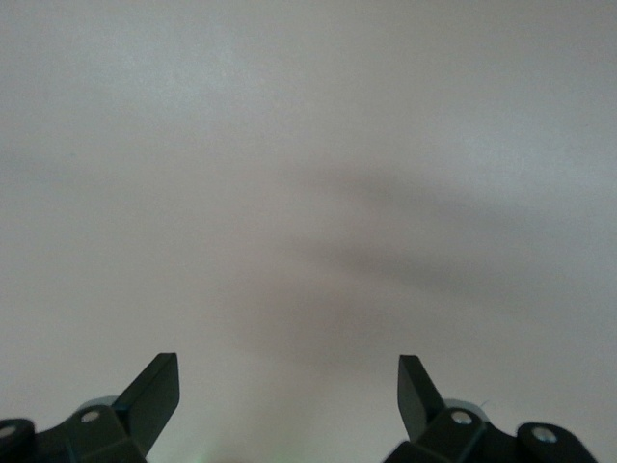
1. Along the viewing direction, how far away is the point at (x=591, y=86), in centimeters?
Approx. 45.8 cm.
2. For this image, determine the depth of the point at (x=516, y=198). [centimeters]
Approx. 49.9 cm.
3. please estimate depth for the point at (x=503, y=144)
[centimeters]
Approx. 48.2 cm.
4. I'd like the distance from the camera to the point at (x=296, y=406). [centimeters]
Approx. 60.6 cm.
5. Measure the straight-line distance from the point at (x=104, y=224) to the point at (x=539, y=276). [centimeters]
Approx. 63.0 cm.
